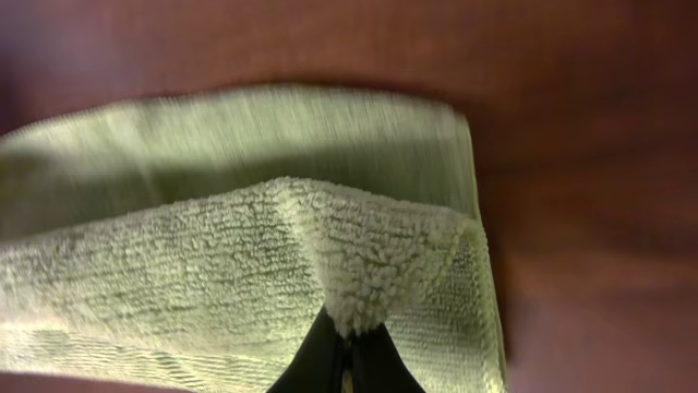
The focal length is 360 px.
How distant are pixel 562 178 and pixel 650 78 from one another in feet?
0.13

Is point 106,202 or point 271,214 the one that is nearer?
point 271,214

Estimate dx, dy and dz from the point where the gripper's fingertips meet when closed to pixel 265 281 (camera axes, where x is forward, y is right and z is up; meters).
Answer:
(0.034, -0.029, 0.003)

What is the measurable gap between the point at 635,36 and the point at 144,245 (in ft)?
0.62

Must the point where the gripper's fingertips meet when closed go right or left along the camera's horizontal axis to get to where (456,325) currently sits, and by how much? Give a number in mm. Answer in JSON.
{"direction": "right", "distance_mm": 40}

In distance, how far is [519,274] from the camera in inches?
5.00

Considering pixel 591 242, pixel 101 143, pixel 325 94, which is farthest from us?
pixel 101 143

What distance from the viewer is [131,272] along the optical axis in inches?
5.42

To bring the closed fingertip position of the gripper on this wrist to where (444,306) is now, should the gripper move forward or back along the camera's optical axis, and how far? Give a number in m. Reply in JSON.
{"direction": "forward", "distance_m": 0.031}

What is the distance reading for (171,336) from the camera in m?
0.14

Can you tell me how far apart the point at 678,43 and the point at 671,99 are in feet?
0.06

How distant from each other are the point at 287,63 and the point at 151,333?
128 millimetres

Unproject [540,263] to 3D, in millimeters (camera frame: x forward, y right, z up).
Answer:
(125, 69, -24)

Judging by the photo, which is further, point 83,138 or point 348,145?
point 83,138

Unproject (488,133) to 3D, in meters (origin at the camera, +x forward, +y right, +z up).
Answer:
(0.131, 0.053, 0.023)

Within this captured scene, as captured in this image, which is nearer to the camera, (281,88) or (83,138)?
(281,88)

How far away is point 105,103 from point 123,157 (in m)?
0.04

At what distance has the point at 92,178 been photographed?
0.20m

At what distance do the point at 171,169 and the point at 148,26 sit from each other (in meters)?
0.08

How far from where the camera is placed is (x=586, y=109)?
0.12 meters

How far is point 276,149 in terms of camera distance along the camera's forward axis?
0.15 m

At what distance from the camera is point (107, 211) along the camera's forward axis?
0.20 meters

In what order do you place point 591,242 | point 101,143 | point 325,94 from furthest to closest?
point 101,143 → point 325,94 → point 591,242

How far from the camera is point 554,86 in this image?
0.12 meters

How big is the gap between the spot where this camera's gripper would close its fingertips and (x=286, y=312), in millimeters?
42

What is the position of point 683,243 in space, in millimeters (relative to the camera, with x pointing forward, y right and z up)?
(111, 107, -16)

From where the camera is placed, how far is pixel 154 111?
7.13 inches
